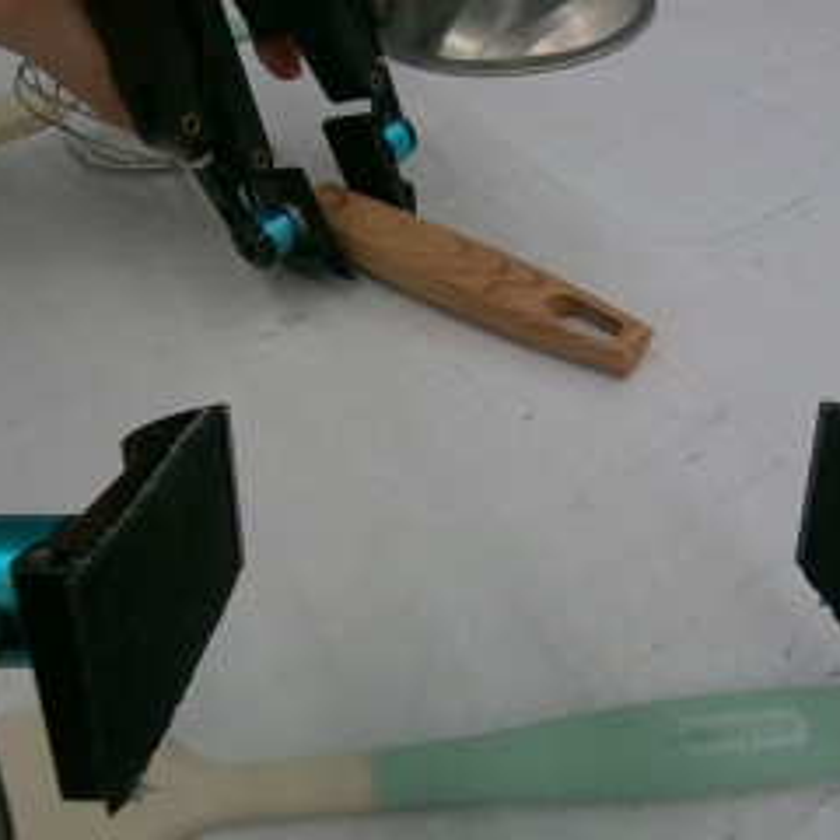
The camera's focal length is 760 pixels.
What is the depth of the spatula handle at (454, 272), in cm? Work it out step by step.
Physical size ~ 10.7 cm
Edges: (326, 215), (643, 356)
Size in the image = sqrt((643 - 326)**2 + (356 - 215)**2) = 347 px
Depth = focal length * physical size / size in the image = 760 * 10.7 / 347 = 23.4 cm
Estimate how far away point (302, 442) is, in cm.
20.8
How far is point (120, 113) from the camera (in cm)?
20.4
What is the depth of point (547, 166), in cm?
28.8
